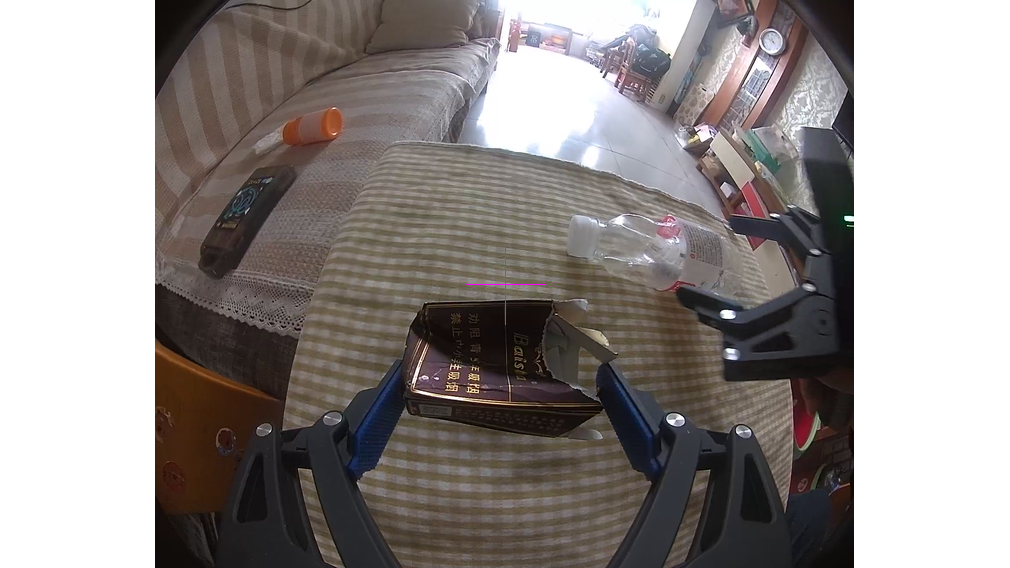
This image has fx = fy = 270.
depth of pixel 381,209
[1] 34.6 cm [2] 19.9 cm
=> 2
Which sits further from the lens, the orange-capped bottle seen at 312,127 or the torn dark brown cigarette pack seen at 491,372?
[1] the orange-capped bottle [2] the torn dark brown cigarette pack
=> 1
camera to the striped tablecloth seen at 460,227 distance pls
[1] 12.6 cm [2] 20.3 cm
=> 2
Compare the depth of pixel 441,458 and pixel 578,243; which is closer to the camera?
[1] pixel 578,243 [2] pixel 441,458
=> 2
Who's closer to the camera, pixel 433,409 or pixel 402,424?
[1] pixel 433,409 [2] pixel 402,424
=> 1
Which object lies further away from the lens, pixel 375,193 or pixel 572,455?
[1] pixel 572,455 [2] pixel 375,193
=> 2
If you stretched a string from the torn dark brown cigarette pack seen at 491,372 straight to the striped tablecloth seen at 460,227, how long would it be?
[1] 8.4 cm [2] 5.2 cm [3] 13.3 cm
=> 3
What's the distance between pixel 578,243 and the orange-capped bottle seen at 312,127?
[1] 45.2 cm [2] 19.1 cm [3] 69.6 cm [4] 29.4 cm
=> 1
